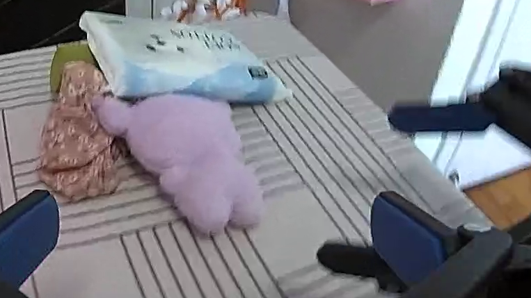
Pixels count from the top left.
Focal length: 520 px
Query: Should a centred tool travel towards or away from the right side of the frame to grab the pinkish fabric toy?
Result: away from
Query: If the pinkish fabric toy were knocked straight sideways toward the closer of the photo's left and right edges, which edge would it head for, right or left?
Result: left
